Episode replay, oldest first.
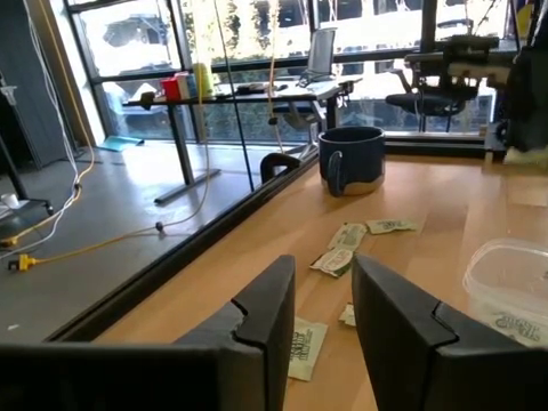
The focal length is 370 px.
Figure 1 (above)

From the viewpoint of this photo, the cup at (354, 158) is 546 mm away.
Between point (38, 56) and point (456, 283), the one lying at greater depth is point (38, 56).
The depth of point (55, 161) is 4434 mm.
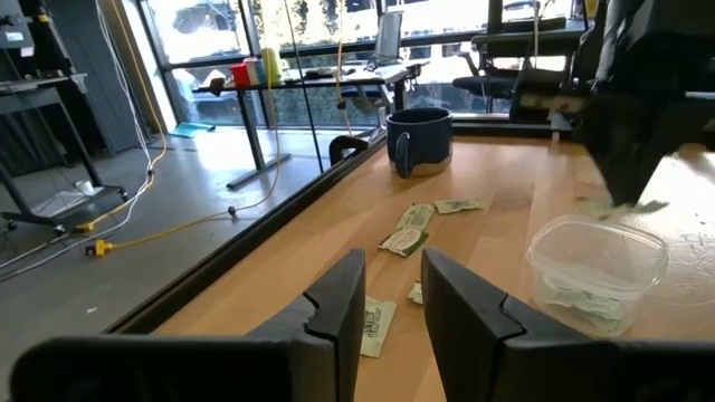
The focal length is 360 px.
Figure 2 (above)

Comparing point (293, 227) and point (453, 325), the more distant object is point (293, 227).
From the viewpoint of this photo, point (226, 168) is 3489 mm away.
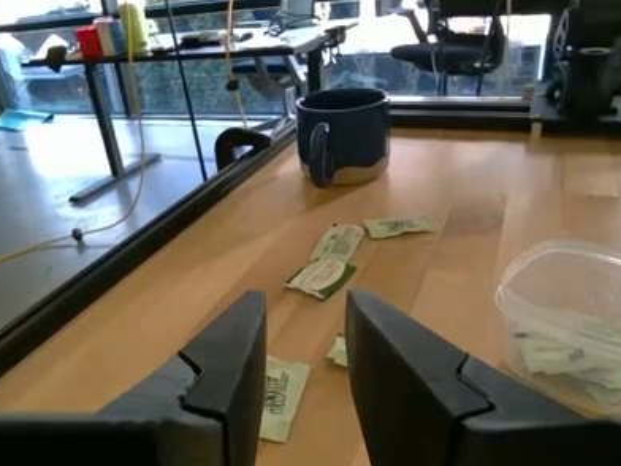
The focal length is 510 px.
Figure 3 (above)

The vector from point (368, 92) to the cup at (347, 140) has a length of 86 mm.
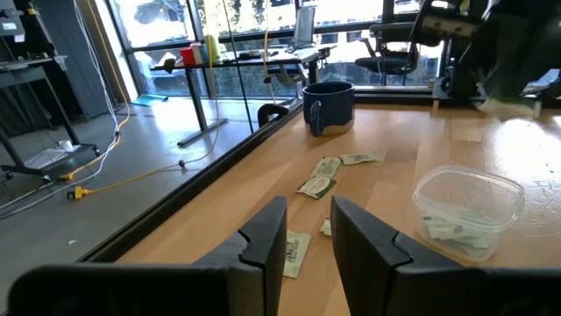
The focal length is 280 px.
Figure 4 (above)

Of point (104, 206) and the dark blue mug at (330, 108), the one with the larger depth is point (104, 206).
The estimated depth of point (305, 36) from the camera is 2600 mm.
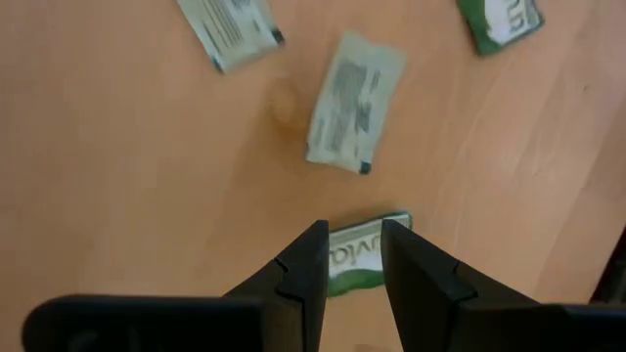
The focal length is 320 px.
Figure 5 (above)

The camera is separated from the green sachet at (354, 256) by 164 mm.
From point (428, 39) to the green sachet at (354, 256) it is 117 mm.
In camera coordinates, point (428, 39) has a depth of 159 mm.
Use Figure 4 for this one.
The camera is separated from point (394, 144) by 512 mm.
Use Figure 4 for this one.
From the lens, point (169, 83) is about 4387 mm away.
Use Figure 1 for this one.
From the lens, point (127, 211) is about 3013 mm away.
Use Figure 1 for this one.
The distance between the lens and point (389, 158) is 727 mm.
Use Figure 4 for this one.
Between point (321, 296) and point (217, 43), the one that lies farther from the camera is point (217, 43).
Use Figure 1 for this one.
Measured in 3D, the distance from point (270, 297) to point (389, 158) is 701 mm.
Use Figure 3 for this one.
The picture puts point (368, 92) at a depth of 600 mm.
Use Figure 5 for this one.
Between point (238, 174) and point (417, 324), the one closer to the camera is point (417, 324).
